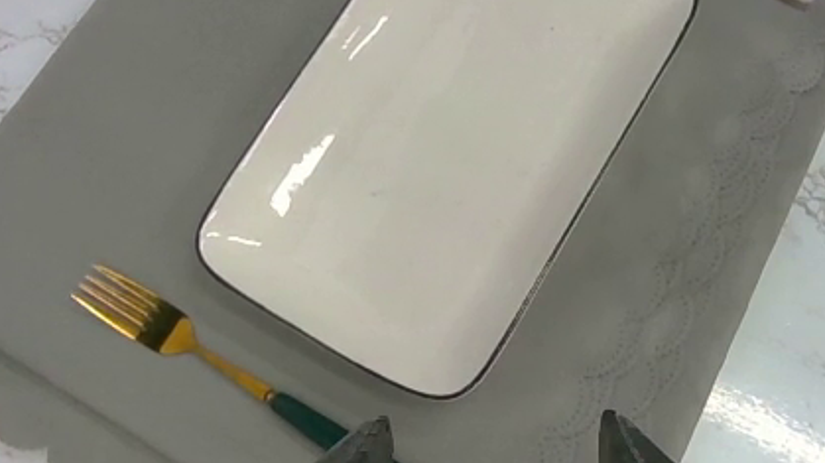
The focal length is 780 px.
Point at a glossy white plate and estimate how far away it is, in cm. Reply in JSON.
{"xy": [396, 213], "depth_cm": 38.1}
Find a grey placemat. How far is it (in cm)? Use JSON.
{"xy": [107, 160], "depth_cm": 39.9}
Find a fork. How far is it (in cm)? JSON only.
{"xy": [121, 302], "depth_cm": 38.1}
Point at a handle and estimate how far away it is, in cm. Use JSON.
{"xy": [314, 424], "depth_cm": 36.5}
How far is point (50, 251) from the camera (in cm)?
38.9
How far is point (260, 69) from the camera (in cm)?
40.9
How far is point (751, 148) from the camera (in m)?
0.389
